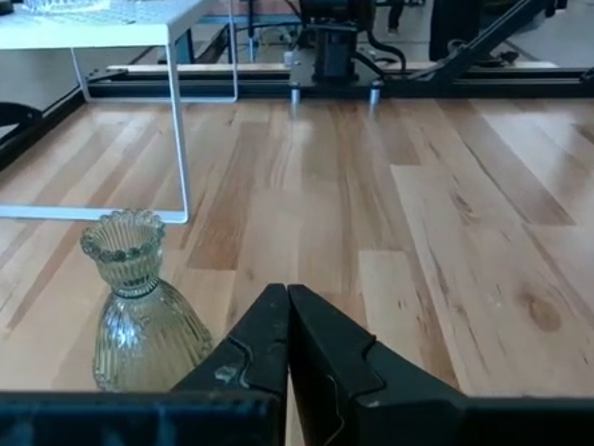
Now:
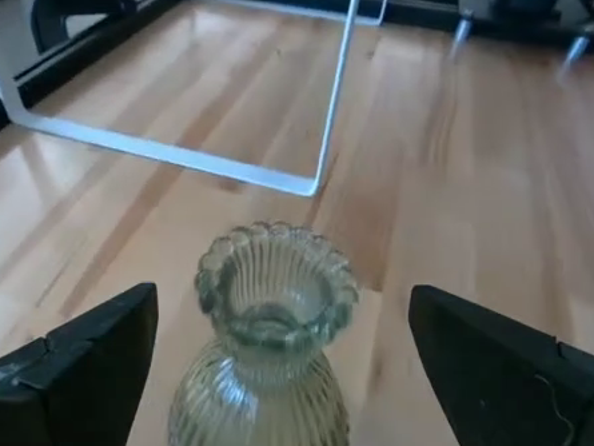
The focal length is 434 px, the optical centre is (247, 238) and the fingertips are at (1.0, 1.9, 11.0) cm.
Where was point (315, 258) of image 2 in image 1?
[144, 222]
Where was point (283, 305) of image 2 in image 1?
[130, 248]
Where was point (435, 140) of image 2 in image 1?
[275, 172]
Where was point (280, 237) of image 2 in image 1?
[127, 219]
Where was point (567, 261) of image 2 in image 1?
[358, 228]
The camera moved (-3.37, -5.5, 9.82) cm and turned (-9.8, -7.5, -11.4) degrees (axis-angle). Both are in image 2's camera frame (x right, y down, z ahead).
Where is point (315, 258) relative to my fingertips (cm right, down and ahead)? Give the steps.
Match in image 1: (144, 222)
Lens distortion: small
Without the rotation = (144, 222) rotated by (9.8, 7.5, 11.4) degrees = (213, 133)
Parallax in y = 133 - 258 = -125 px
Pixels from centre = 133 - 238 = -105 px
Depth = (focal length * move down - pixels from centre * move ahead) / parallax = (434 * (-5.5) - (-105) * 9.82) / (-125) = (-2387 - (-1031.1)) / (-125) = -1355.9 / (-125) = 10.8 cm
Right of the camera = (x - centre x) * depth / focal length = (315 - 247) * 10.8 / 434 = 1.7 cm
Down from the camera = (y - centre y) * depth / focal length = (258 - 238) * 10.8 / 434 = 0.5 cm
Offset = (right, down, depth) - fingertips = (1.7, 0.5, 10.8) - (1.0, 1.9, 11.0) = (0.7, -1.4, -0.2) cm
Would the fingertips close on that exact spot? maybe
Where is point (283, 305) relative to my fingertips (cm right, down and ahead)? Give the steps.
Match in image 1: (130, 248)
Lens distortion: small
Without the rotation = (130, 248) rotated by (9.8, 7.5, 11.4) degrees = (195, 157)
Parallax in y = 157 - 305 = -148 px
Pixels from centre = 157 - 238 = -81 px
Depth = (focal length * move down - pixels from centre * move ahead) / parallax = (434 * (-5.5) - (-81) * 9.82) / (-148) = (-2387 - (-795.42)) / (-148) = -1591.58 / (-148) = 10.8 cm
Right of the camera = (x - centre x) * depth / focal length = (283 - 247) * 10.8 / 434 = 0.9 cm
Down from the camera = (y - centre y) * depth / focal length = (305 - 238) * 10.8 / 434 = 1.7 cm
Offset = (right, down, depth) - fingertips = (0.9, 1.7, 10.8) - (1.0, 1.9, 11.0) = (-0.1, -0.2, -0.2) cm
Would the fingertips close on that exact spot? yes
